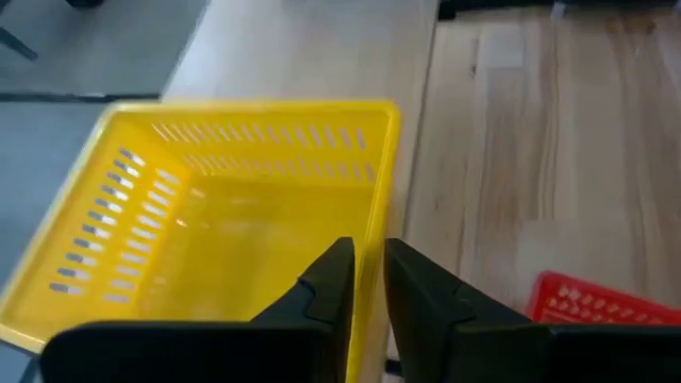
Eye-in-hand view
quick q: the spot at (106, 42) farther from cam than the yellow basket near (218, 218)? Yes.
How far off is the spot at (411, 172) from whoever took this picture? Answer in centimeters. Estimated at 34.6 cm.
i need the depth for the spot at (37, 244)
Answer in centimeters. Approximately 15.0 cm.
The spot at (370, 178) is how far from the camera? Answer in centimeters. About 17.2 cm from the camera.
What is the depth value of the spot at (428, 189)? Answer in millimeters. Around 333 mm.
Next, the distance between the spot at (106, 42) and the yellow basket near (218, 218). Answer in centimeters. I'd say 287.5 cm.
